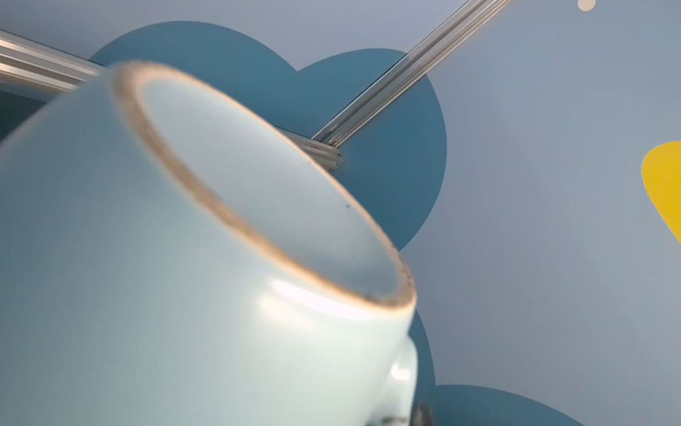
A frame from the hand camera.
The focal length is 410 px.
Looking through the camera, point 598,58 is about 57cm away.
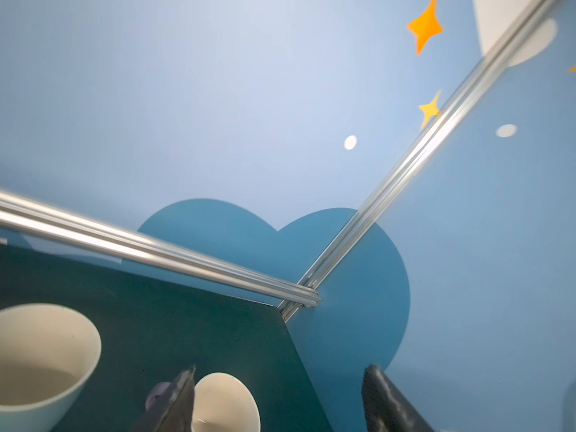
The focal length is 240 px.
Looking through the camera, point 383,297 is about 51cm away.
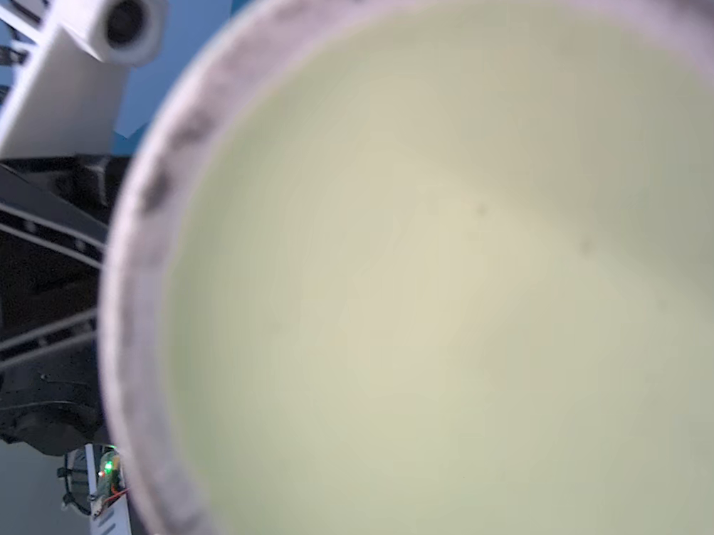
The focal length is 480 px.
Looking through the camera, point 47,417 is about 40cm away.
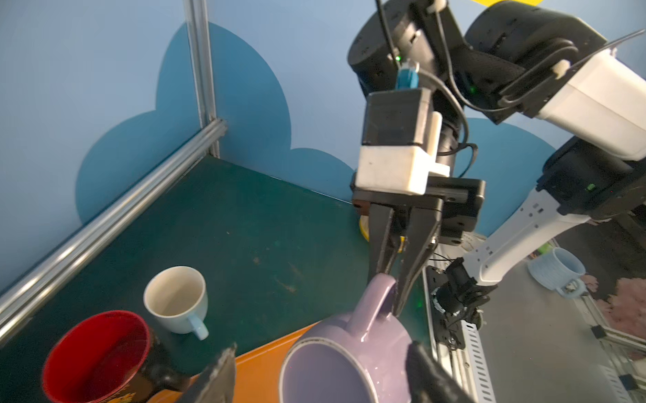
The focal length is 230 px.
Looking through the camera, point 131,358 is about 35cm away.
